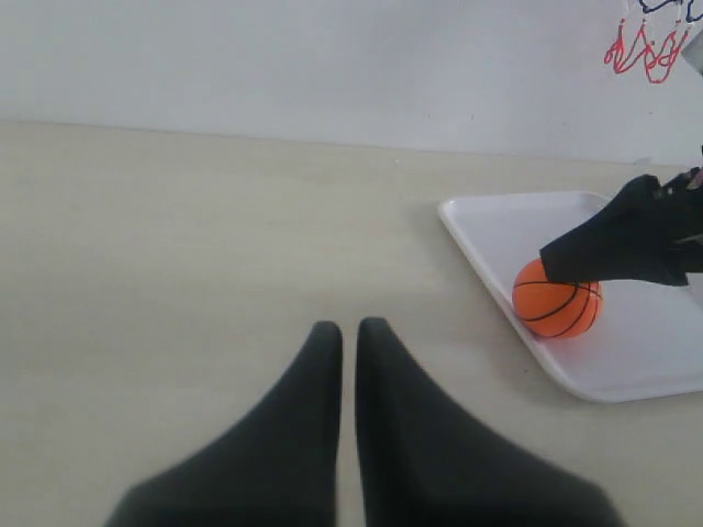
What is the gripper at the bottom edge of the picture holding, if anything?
Nothing, it's empty.
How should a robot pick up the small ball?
Grip it gently around its middle from opposite sides.
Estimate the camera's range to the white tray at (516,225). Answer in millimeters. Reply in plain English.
The z-distance from the camera to the white tray at (516,225) is 552 mm.
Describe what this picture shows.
A pale tabletop with a white tray at the right holding a small orange toy basketball, a black gripper reaching in from the right edge, part of a colourful net above, and two black gripper fingers at the bottom.
